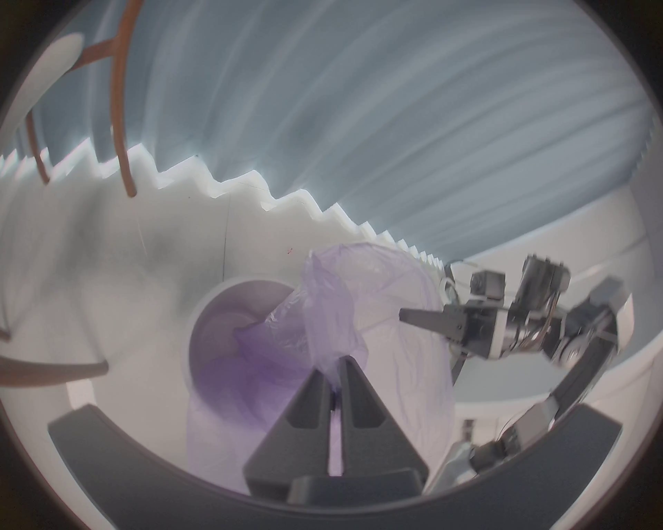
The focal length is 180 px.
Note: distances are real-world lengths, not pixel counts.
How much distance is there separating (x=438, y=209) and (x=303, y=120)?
0.762 metres

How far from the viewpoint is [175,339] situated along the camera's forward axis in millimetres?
298

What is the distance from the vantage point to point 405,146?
17.48 inches

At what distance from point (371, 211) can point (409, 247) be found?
64.3cm

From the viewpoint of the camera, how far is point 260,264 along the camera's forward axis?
50.5 cm

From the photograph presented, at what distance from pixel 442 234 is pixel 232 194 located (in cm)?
124.1

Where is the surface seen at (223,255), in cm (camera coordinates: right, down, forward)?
(-29.4, -2.8, 43.7)

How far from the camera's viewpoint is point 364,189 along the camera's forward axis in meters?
0.718

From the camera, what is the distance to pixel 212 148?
0.371m

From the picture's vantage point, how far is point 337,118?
0.340m

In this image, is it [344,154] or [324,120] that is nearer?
[324,120]

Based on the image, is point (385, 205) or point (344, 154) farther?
point (385, 205)

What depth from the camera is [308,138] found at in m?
0.405

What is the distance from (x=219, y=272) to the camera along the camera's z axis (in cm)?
41.8

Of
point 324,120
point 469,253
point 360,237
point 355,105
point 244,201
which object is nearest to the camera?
point 355,105

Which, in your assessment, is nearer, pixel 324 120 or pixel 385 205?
pixel 324 120

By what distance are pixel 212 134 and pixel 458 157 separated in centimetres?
77.1

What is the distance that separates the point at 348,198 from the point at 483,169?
0.604m

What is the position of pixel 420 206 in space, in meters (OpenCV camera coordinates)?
(0.415, -0.281, 0.760)

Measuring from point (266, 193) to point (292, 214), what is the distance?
12.8 centimetres

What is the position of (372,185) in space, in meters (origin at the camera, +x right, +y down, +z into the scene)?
(0.168, -0.336, 0.692)

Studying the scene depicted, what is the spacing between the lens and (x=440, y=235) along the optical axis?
1111 millimetres

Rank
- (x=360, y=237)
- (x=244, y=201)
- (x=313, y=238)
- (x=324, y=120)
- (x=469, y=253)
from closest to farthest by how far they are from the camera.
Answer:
(x=324, y=120) → (x=244, y=201) → (x=313, y=238) → (x=360, y=237) → (x=469, y=253)
